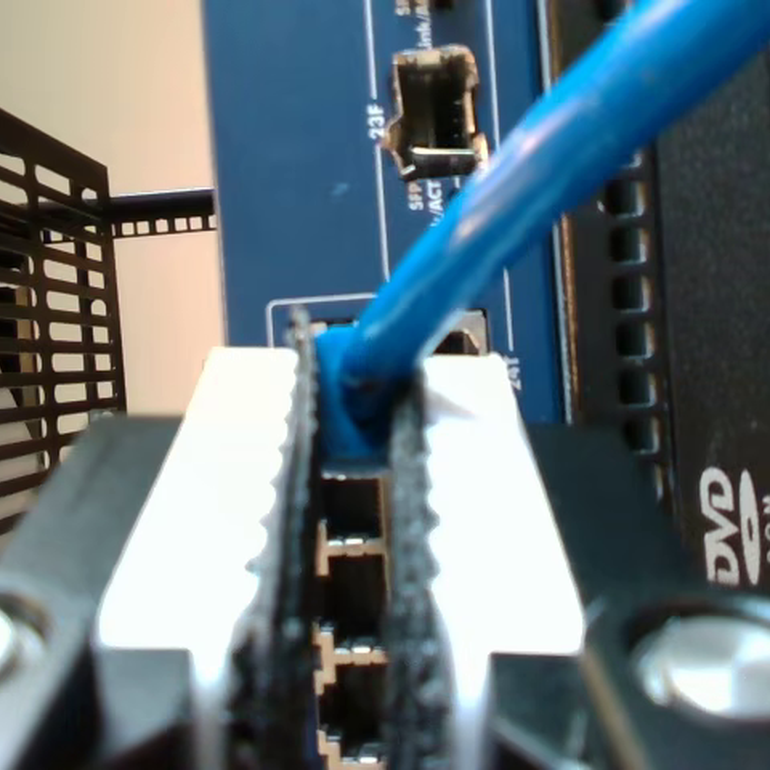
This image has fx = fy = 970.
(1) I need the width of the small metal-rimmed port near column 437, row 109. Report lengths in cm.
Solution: About 1.2 centimeters across.
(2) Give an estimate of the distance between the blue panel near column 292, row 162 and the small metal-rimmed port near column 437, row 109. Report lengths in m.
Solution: ~0.021 meters
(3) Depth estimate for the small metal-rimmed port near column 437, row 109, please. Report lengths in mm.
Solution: Close to 135 millimeters.
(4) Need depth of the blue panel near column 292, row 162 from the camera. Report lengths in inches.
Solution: I'd say 5.3 inches.
